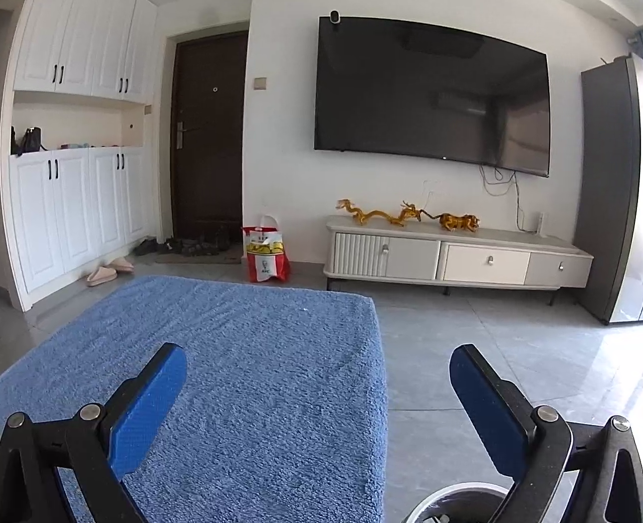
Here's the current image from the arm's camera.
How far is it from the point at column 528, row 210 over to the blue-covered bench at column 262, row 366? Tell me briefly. Roughly 81.4 inches in a straight line.
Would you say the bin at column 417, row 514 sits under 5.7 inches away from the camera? Nope.
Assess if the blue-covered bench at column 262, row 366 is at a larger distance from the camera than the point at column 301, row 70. Nope.
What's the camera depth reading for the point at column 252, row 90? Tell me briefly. Roughly 69.2 inches.
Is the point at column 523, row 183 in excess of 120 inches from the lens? Nope.
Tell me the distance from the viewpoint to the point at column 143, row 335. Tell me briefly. Somewhere near 18.7 inches.
